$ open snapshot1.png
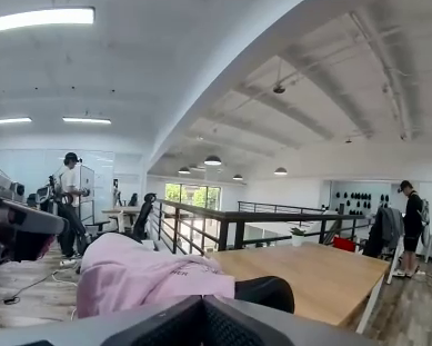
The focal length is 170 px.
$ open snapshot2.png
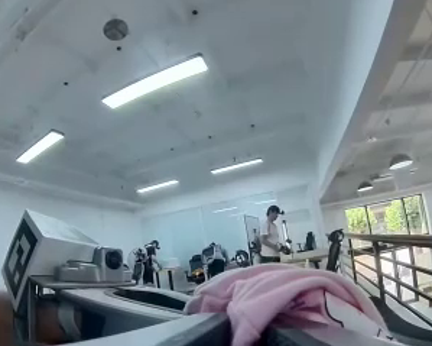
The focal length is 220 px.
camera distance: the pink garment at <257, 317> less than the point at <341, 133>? yes
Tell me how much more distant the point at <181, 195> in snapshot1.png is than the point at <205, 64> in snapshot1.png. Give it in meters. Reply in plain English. The point at <181, 195> in snapshot1.png is farther by 4.63 metres.
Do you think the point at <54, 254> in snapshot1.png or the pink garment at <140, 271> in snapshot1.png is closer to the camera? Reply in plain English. The pink garment at <140, 271> in snapshot1.png is closer.
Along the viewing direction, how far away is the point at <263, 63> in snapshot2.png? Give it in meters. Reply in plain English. That's 3.31 metres.
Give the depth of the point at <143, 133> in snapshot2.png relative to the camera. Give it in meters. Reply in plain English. I'd say 4.89 metres.
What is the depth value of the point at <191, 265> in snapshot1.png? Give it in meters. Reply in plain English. The camera is 0.18 metres from the point at <191, 265> in snapshot1.png.
